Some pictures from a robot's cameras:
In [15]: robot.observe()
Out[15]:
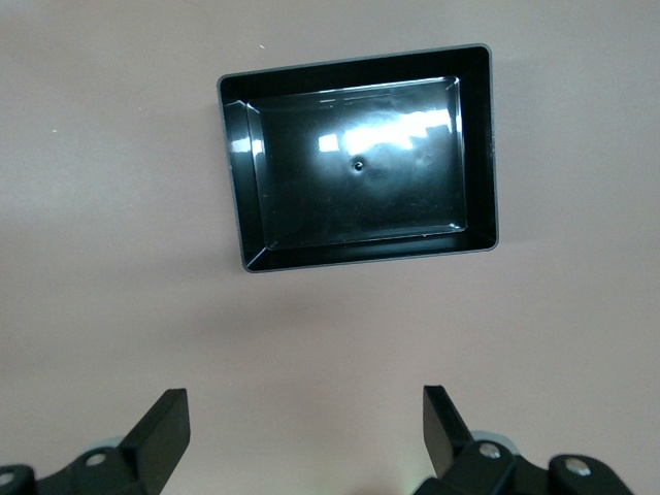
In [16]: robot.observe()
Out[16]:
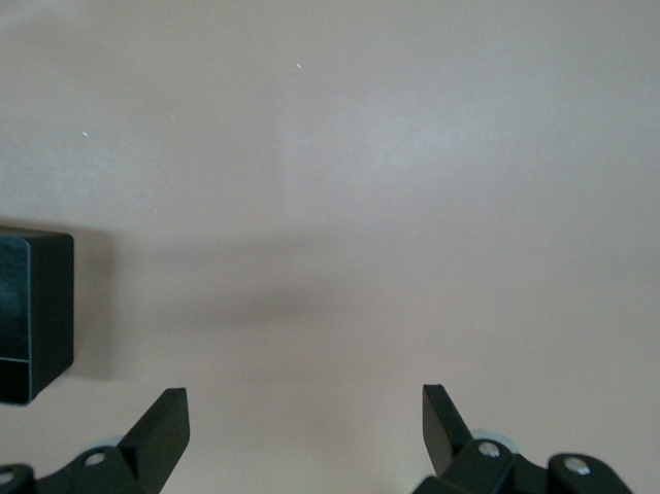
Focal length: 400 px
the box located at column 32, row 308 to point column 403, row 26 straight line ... 25.1 in.
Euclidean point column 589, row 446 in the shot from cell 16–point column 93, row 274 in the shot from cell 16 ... 33.6 in.
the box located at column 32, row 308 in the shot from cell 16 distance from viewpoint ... 20.9 in.
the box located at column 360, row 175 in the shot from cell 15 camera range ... 22.9 in.
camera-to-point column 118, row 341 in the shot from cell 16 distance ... 25.7 in.
